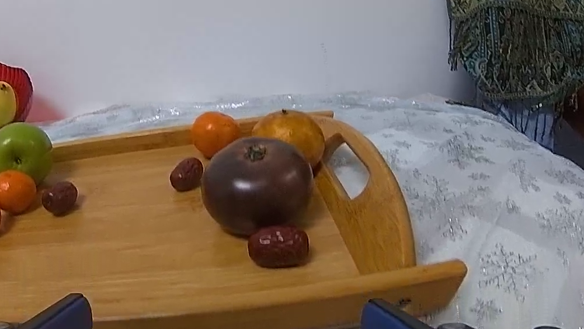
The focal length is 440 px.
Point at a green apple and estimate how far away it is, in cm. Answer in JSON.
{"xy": [20, 146], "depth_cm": 32.4}
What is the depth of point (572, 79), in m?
0.497
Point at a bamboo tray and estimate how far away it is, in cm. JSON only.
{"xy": [163, 279], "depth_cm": 22.5}
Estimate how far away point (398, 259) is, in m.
0.190
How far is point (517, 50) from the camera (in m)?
0.516
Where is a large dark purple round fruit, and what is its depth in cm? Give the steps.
Location: (257, 183)
Endpoints: (203, 199), (309, 167)
Apparent size = √((309 - 203)² + (199 - 167)²) = 111 px
Physical size ≈ 6.3 cm
Depth = focal length · physical size / apparent size = 440 · 6.3 / 111 = 25.0 cm
